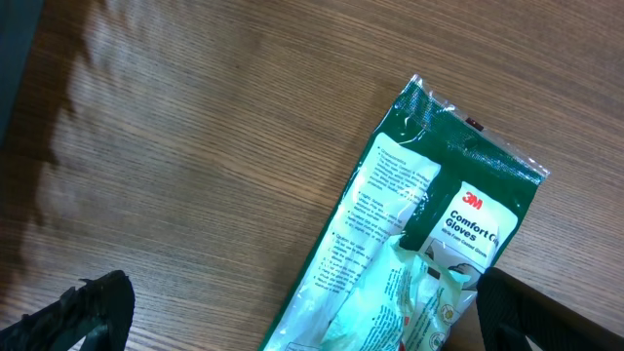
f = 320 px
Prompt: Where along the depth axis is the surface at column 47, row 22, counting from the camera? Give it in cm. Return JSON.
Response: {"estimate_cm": 20.5}

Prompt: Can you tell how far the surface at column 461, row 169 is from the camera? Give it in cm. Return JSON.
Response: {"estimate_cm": 23.1}

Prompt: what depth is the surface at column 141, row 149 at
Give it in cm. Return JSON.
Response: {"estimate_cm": 21.6}

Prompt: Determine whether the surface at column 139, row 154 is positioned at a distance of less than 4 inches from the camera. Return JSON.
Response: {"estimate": false}

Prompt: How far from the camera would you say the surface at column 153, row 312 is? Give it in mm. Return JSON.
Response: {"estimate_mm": 221}

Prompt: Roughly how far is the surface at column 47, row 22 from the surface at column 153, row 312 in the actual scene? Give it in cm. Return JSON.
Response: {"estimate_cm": 20.6}

